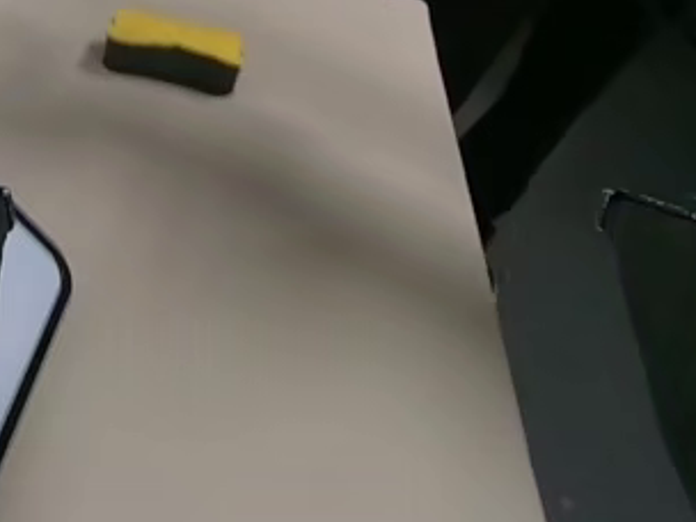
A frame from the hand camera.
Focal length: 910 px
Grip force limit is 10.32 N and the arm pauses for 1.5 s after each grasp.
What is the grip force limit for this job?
10.32 N
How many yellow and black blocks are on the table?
One
What would the eraser at 172,46 measure tip to tip? (Unit: inches)
close to 2.7 inches
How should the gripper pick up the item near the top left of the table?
Close gently across its narrow sides so that it isn't squashed or knocked over.
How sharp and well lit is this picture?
It is rather soft and dim, with shadows on the table and a very dark area at the right.
